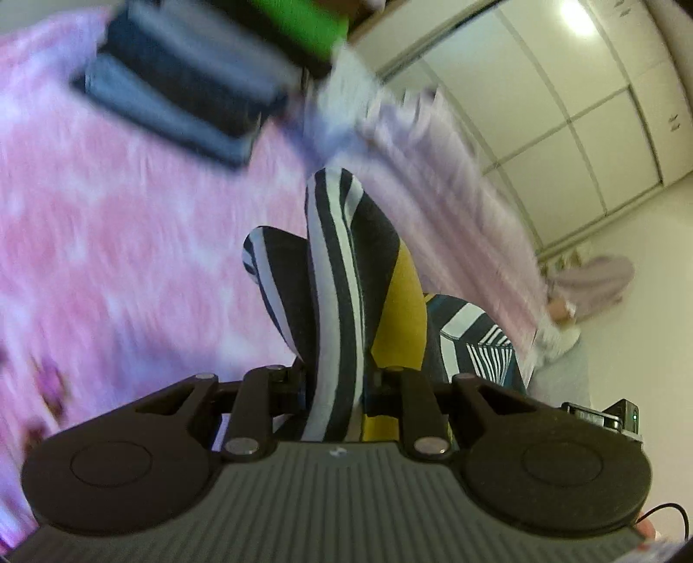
quick check: the pink mottled bedspread at x=130, y=243 or the lilac blanket at x=455, y=182 closer to cam?
=> the pink mottled bedspread
The point at x=257, y=170 and the point at x=450, y=197: which is further from the camera?
=> the point at x=450, y=197
How much extra distance from the camera does the point at x=550, y=263 have compared with the point at x=352, y=397? Say it as you would aloud.
=> one thousand eight hundred forty-three millimetres
Which object has the greater depth, the point at x=81, y=345 or the point at x=89, y=239?
=> the point at x=89, y=239
Estimate the distance from the camera to the point at x=144, y=257. Say it as you would aloud.
=> three hundred fifty-two millimetres
